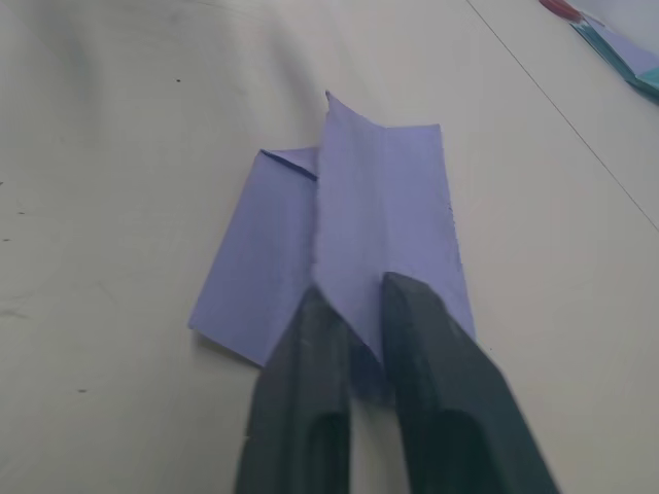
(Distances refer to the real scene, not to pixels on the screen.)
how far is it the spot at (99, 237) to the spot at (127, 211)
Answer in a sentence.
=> A string stretched from the spot at (99, 237) to the spot at (127, 211) would measure 11 millimetres.
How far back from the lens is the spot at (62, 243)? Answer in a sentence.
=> The camera sees the spot at (62, 243) at a depth of 97 millimetres.
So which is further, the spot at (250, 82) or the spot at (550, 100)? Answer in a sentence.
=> Looking at the spot at (250, 82) and the spot at (550, 100), the one further back is the spot at (550, 100).
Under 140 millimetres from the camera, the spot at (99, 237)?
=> yes
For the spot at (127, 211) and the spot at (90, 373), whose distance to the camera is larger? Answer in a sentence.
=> As for the spot at (127, 211) and the spot at (90, 373), the farther away is the spot at (127, 211).
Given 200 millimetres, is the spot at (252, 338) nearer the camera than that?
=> yes
